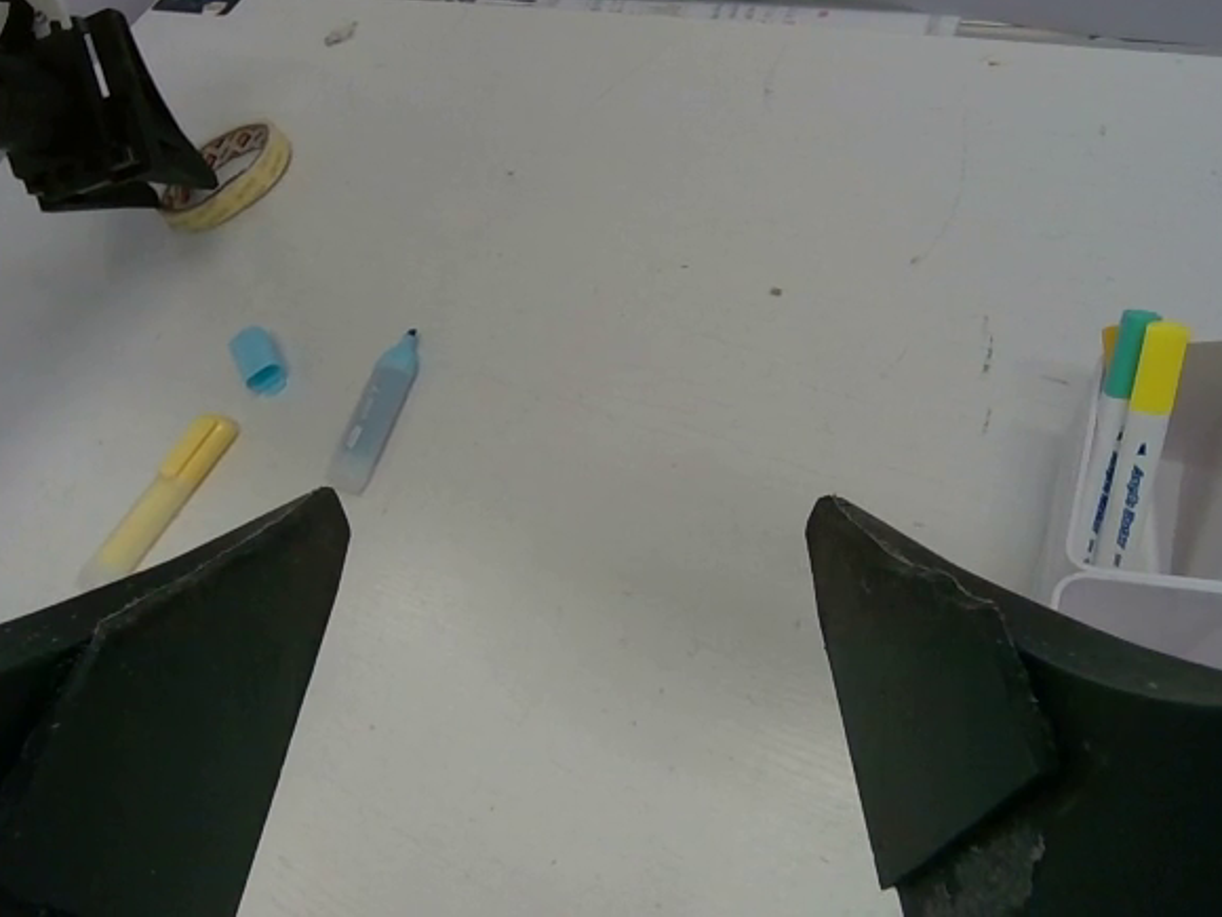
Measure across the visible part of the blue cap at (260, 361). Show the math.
Actual span ≈ 4.6 cm
Opposite edges: (247, 330), (275, 396)
Span in the image = √((275 - 247)² + (396 - 330)²) = 72 px
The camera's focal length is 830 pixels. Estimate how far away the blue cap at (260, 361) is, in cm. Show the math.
Distance = focal length · actual span / span in the image = 830 · 4.6 / 72 = 53.0 cm
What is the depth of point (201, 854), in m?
0.099
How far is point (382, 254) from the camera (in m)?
0.537
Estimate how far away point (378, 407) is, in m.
0.458
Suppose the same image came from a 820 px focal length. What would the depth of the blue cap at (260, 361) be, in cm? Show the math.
Distance = focal length · actual span / span in the image = 820 · 4.6 / 72 = 52.4 cm
